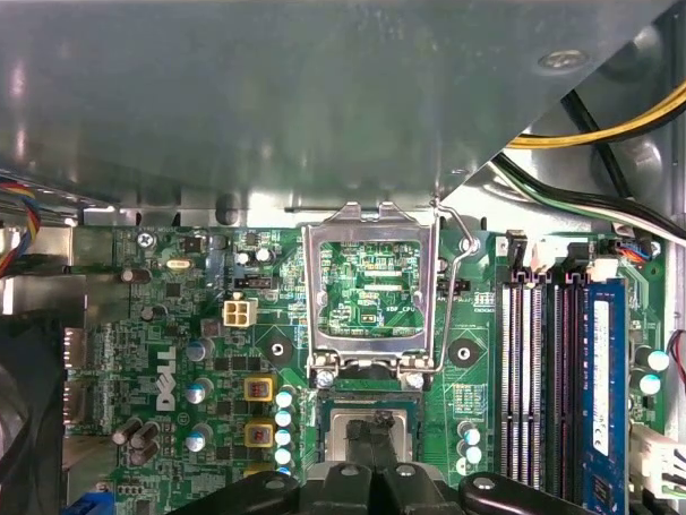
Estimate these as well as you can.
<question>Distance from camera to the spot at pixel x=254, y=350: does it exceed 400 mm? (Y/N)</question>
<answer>N</answer>
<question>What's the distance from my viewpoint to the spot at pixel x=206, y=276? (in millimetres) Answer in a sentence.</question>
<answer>The distance from the camera to the spot at pixel x=206, y=276 is 184 mm.</answer>
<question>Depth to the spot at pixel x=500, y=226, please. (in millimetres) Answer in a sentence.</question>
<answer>Along the camera's viewing axis, the spot at pixel x=500, y=226 is 190 mm out.</answer>
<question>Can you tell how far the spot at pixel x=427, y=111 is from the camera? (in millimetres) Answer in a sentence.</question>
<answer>The z-distance from the camera to the spot at pixel x=427, y=111 is 73 mm.</answer>
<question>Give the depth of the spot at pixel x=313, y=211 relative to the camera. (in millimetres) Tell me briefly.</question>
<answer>The spot at pixel x=313, y=211 sits 188 mm from the camera.</answer>
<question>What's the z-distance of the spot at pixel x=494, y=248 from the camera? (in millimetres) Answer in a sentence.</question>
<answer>Seen from the camera, the spot at pixel x=494, y=248 lies at a depth of 181 mm.</answer>
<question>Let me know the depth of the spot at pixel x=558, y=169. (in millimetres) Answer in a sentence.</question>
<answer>Judging by eye, the spot at pixel x=558, y=169 is 191 mm from the camera.</answer>
